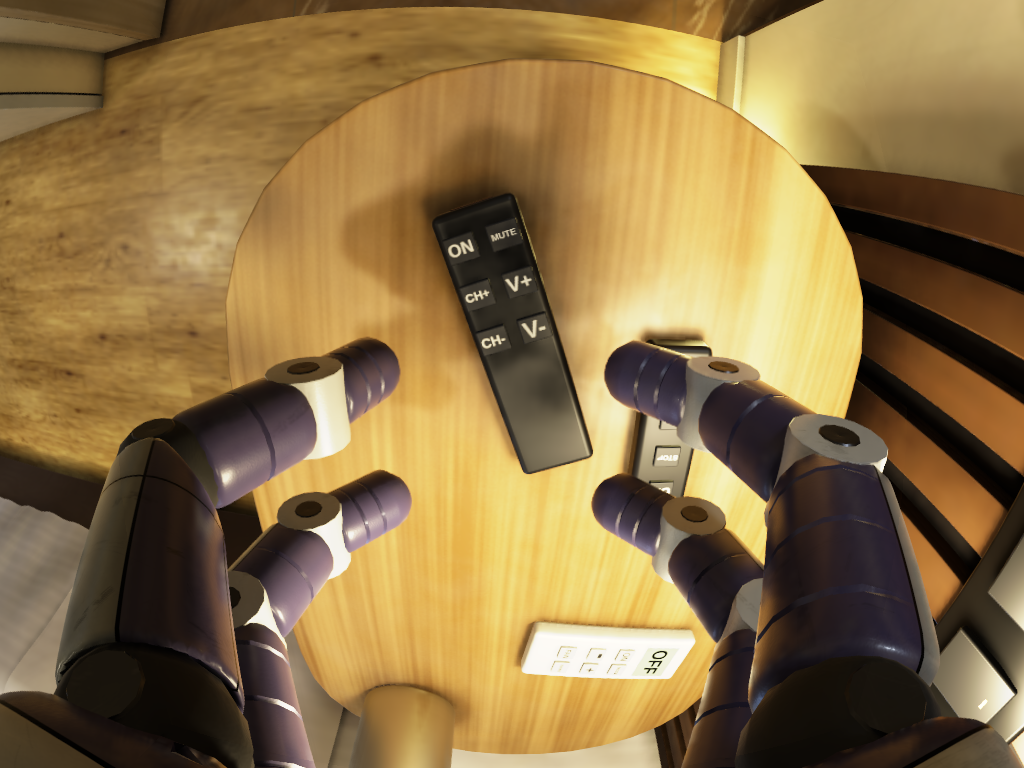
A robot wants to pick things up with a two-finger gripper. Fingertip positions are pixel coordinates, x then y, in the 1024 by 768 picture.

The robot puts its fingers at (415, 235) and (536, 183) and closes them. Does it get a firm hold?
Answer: No

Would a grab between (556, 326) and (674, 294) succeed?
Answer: No

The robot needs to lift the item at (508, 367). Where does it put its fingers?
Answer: [[461, 358], [579, 323]]

